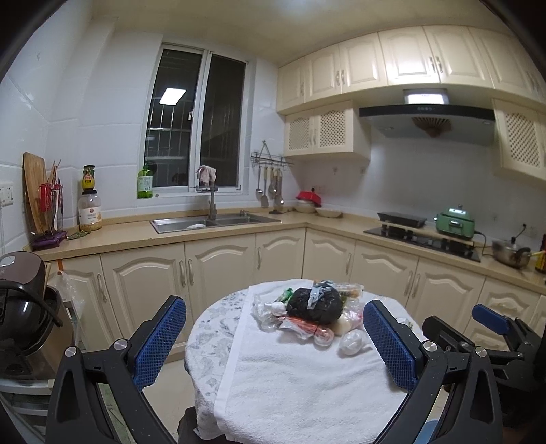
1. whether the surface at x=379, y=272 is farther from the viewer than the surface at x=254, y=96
no
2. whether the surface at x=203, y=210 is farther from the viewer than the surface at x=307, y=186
no
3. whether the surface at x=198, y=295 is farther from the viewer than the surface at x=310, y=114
no
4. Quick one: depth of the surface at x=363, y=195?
1.74 meters
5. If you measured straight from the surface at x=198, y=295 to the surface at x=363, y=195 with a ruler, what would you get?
1.53 meters
